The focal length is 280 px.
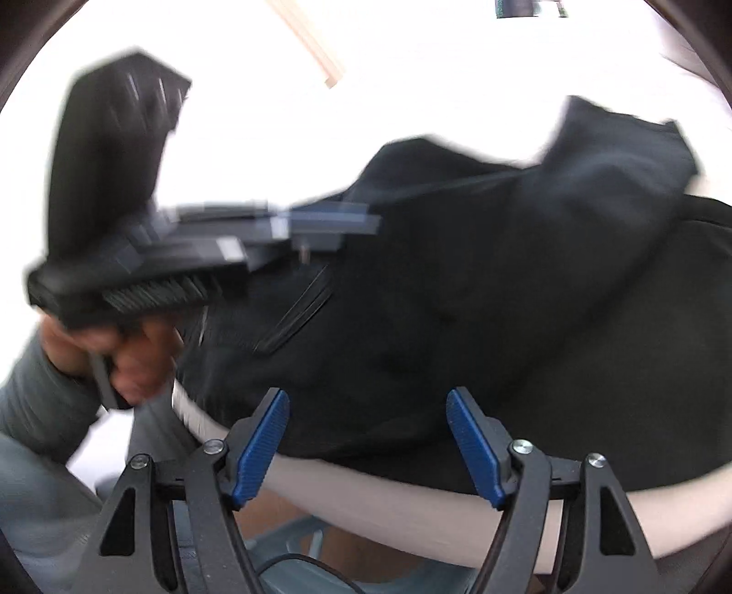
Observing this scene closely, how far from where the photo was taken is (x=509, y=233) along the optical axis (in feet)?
0.466

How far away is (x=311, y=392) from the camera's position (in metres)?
0.181

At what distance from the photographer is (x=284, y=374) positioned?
0.194 meters

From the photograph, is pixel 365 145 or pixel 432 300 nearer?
pixel 432 300

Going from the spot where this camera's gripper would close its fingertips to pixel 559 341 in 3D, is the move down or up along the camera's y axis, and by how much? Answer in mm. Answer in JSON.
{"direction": "up", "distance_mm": 24}

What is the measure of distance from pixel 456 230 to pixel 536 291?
2.35 inches

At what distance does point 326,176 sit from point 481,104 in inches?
8.72

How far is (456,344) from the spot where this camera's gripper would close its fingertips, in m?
0.057

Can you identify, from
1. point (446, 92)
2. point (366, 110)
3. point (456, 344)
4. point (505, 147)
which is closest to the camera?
point (456, 344)

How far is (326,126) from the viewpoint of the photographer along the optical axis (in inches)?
17.10

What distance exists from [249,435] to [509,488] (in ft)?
0.266

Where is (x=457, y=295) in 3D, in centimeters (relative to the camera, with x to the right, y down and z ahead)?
(5.1, -1.2, 15.3)

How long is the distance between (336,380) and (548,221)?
161 millimetres

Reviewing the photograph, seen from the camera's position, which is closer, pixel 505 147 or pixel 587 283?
pixel 587 283

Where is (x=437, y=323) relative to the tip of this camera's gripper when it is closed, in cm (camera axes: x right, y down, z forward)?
(3.9, -3.3, 2.9)

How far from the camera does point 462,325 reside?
0.150 metres

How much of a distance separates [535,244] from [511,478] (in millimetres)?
122

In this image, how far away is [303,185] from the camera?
339 millimetres

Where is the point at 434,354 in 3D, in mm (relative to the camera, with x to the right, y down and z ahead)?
(39, 21, 156)

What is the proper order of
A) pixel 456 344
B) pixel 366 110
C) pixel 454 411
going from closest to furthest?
pixel 454 411, pixel 456 344, pixel 366 110

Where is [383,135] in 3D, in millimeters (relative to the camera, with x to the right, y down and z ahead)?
(22, -236, 311)

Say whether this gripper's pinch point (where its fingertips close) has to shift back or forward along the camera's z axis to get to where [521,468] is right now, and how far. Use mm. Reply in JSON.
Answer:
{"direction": "back", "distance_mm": 65}

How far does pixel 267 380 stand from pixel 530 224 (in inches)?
8.11

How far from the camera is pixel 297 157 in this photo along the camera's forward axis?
416 mm

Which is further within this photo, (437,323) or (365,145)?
(365,145)

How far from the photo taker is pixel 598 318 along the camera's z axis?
11.4 cm

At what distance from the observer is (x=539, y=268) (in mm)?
130
